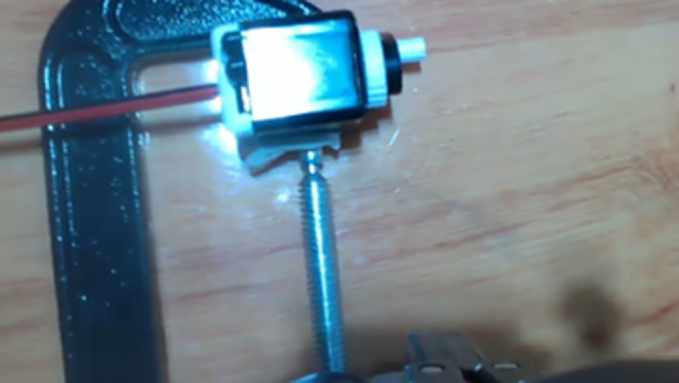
What's the camera's distance to the spot at (99, 238) (meters)? Answer: 0.397
What's the camera depth reading for the spot at (459, 208) (meters)? Answer: 0.417
At what distance from the camera does the spot at (53, 351) appear (meters)? Answer: 0.407
Distance of the spot at (551, 272) from the lens (meters)? Answer: 0.419
Give me the range from the camera to the spot at (21, 276). I need it in meters. Answer: 0.406
Report the point-to-point distance between the spot at (53, 351) and the spot at (551, 344). I need it in meters. Answer: 0.239
How far off is the spot at (180, 278) from whoever took this picture (meters)? Answer: 0.410
